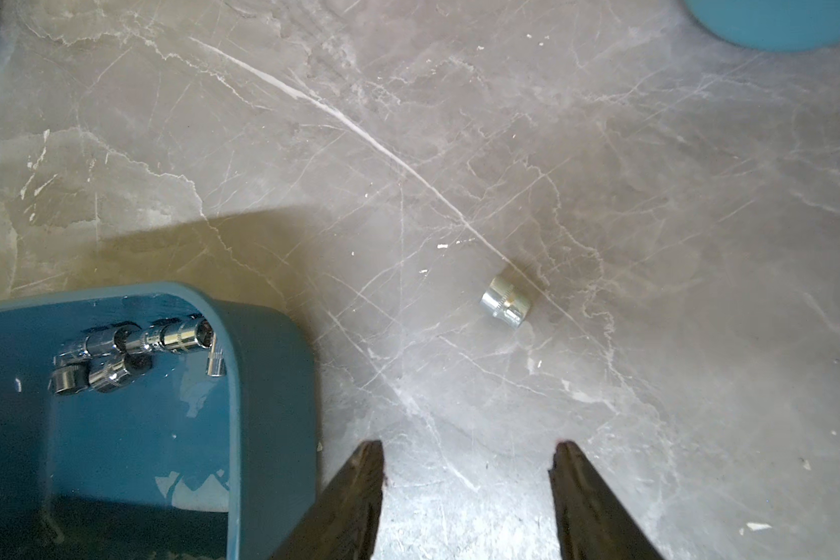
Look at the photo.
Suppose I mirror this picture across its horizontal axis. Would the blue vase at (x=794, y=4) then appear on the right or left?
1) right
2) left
1
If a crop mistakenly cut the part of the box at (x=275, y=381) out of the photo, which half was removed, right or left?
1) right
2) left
2
